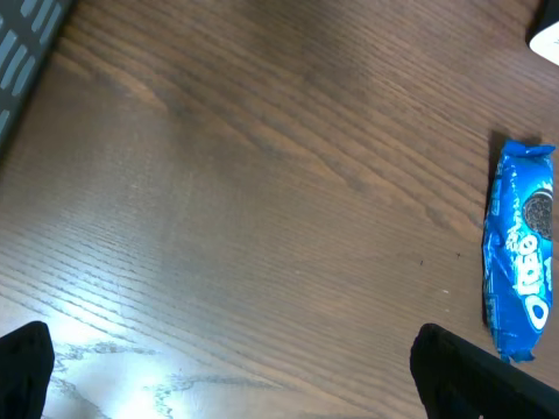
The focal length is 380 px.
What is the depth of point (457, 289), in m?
0.35
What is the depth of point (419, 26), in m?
0.33
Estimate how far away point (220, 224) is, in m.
0.30
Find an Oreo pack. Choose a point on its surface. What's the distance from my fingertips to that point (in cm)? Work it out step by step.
Where the fingertips would meet: pixel (225, 344), depth ≈ 9.5 cm
Oreo pack: pixel (518, 228), depth ≈ 33.0 cm
Forward = object depth - fingertip depth = 33.0 - 9.5 = 23.5 cm
Right of the fingertips ≈ 25.6 cm
Down from the fingertips ≈ -1.8 cm
Straight-line distance = sqrt(forward^2 + right^2 + down^2) = sqrt(23.5^2 + 25.6^2 + (-1.8)^2) = 34.8 cm
